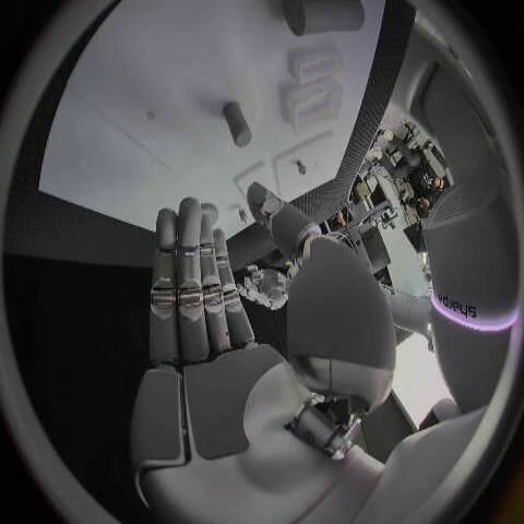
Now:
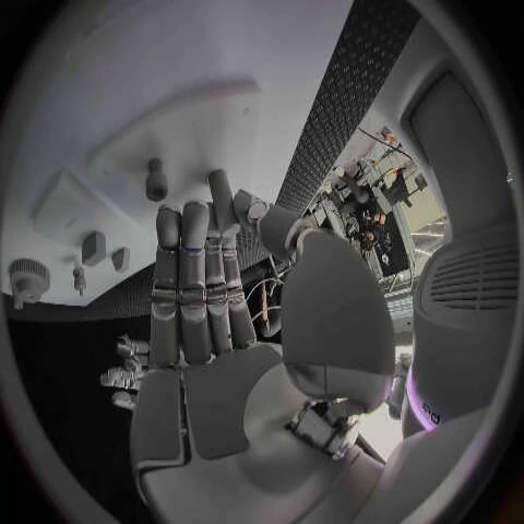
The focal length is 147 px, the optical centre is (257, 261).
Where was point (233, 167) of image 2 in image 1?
[320, 159]
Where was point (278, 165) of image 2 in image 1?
[339, 155]
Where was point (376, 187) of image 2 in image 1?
[426, 149]
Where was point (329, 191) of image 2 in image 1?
[380, 156]
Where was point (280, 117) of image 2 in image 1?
[339, 137]
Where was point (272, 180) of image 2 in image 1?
[336, 162]
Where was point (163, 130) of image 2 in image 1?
[302, 149]
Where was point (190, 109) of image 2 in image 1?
[312, 142]
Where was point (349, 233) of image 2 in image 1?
[404, 200]
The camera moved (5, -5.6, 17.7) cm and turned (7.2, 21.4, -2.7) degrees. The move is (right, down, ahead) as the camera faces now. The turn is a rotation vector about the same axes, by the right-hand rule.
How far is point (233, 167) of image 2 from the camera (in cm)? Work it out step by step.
In image 1: (320, 159)
Lens distortion: too large to triangulate
Depth by eye ≈ 12.0 cm
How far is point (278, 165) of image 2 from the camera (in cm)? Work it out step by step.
In image 1: (339, 155)
Lens distortion: too large to triangulate
Depth by eye ≈ 14.6 cm
